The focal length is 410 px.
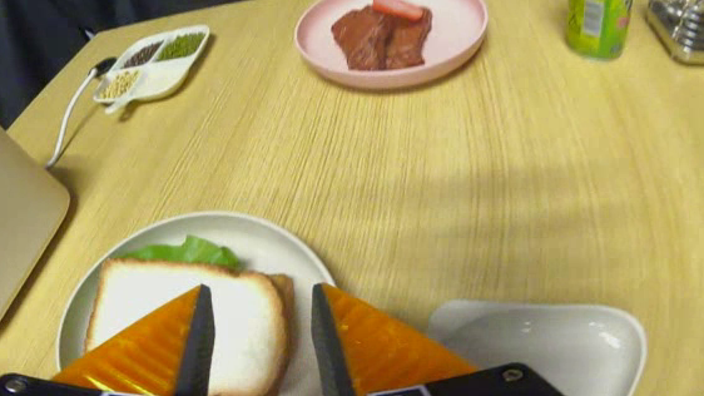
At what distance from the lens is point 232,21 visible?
51.8cm

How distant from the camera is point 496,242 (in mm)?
245

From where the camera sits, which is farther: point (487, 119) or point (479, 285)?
point (487, 119)

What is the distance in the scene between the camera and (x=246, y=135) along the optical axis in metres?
0.359

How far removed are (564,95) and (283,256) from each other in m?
0.253

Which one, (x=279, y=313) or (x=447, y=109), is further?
(x=447, y=109)

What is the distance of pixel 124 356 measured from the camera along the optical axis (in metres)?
0.093

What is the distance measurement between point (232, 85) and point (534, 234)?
343mm

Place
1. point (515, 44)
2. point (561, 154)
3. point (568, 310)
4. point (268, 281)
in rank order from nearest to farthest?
point (568, 310) < point (268, 281) < point (561, 154) < point (515, 44)

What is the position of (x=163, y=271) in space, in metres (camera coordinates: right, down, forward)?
(-0.108, 0.054, 0.223)

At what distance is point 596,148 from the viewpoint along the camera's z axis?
0.260 m

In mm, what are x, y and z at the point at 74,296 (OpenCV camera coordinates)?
(-186, 90, 235)

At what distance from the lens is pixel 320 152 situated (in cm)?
32.5

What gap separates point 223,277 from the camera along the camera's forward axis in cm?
22.0

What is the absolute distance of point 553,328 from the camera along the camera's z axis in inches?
7.28

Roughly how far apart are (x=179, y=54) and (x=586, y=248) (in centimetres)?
50.9

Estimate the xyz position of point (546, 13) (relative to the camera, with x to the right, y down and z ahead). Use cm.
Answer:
(21.3, -19.8, 34.9)

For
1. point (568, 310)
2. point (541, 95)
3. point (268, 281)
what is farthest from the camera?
point (541, 95)

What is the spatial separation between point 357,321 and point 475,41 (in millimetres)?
291

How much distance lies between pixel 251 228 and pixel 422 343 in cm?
17.0

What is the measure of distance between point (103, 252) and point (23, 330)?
4.80 inches

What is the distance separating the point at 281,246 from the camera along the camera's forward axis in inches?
9.69

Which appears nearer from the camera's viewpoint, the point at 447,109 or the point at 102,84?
the point at 447,109
